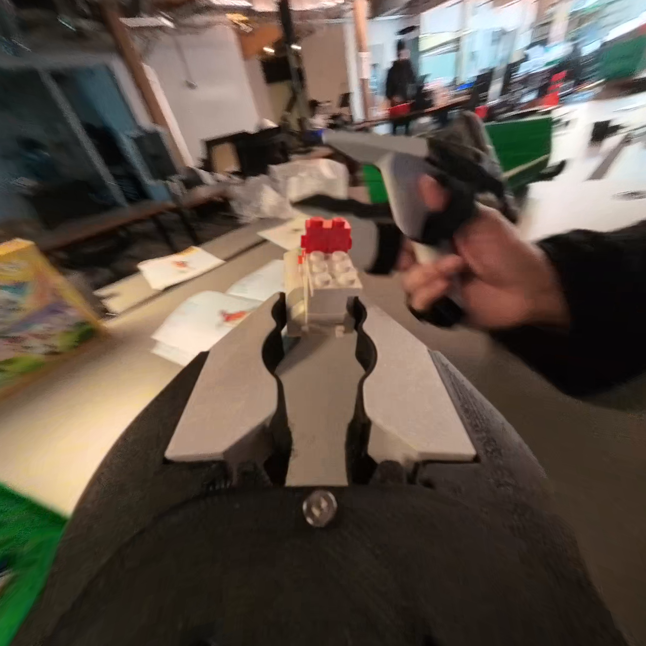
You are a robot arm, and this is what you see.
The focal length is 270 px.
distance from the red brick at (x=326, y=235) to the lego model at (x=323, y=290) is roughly 0.8 inches
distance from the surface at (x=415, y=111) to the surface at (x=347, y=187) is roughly 154.6 inches
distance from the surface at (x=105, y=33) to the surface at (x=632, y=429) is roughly 240.2 inches
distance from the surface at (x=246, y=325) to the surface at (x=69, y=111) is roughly 267.2 inches
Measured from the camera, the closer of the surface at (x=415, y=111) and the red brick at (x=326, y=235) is the red brick at (x=326, y=235).
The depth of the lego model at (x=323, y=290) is 4.0 inches.
